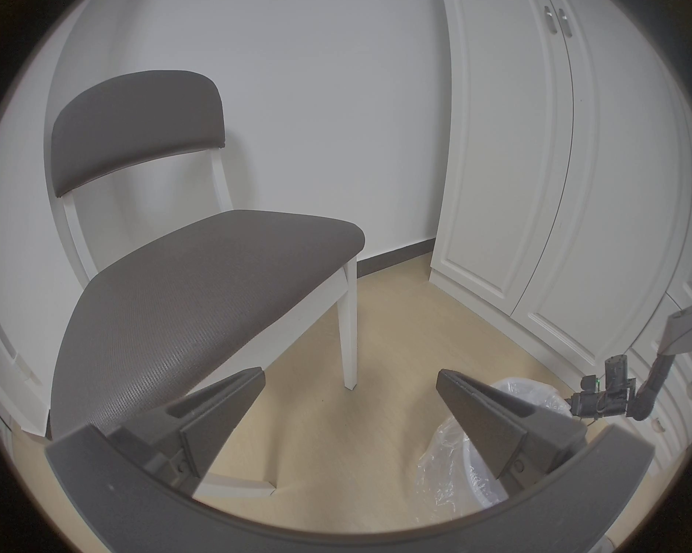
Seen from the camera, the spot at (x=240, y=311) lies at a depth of 4.7 inches.
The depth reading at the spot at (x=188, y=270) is 6.4 inches.
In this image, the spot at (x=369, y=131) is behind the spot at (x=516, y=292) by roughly 3.9 inches.
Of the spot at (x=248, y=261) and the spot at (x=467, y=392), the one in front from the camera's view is the spot at (x=467, y=392).
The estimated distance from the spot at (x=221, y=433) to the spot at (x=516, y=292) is 29.7 inches.
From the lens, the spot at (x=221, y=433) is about 2.1 inches away.
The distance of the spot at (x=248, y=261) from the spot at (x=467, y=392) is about 7.5 inches.
